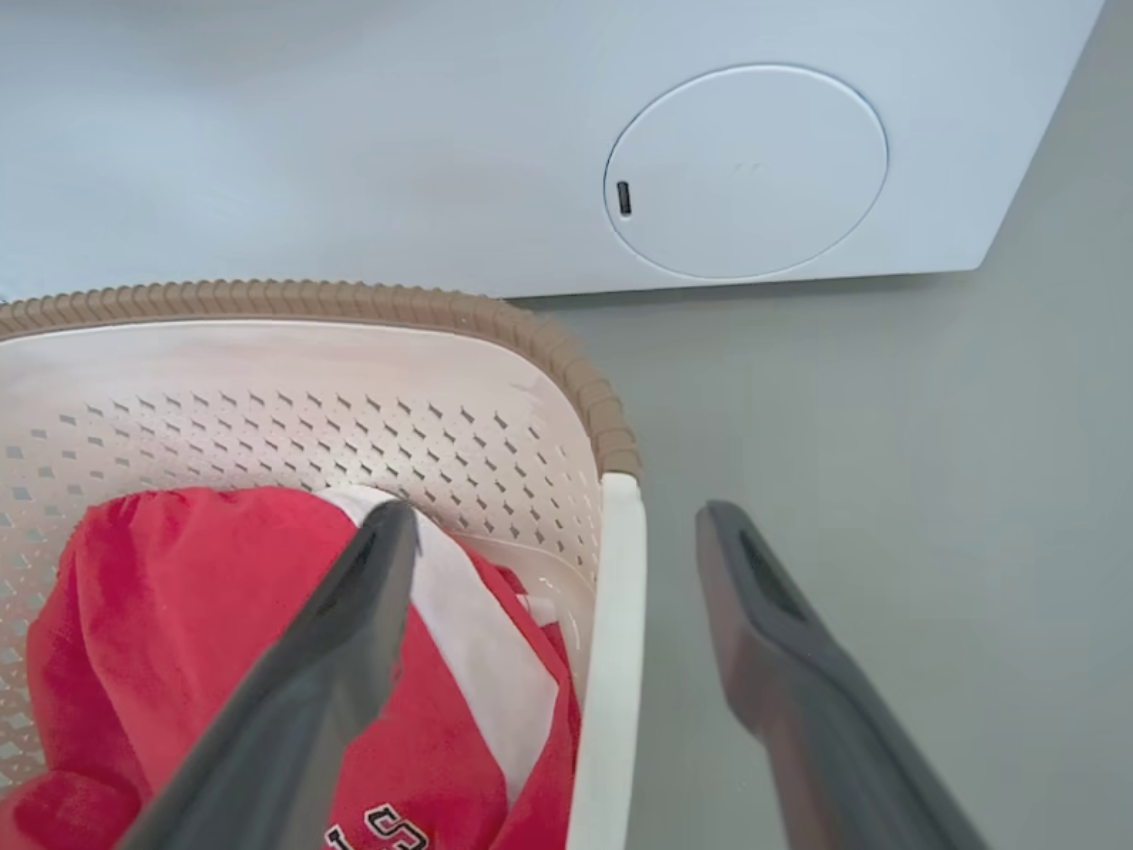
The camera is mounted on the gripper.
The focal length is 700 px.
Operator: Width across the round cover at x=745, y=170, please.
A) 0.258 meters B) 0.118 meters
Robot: B) 0.118 meters
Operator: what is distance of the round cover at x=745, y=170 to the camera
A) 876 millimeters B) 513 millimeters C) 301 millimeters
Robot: C) 301 millimeters
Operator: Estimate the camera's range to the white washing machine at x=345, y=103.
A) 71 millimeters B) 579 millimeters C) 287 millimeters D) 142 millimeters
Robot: C) 287 millimeters
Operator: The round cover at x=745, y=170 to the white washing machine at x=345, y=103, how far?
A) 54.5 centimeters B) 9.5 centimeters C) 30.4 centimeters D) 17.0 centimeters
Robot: D) 17.0 centimeters
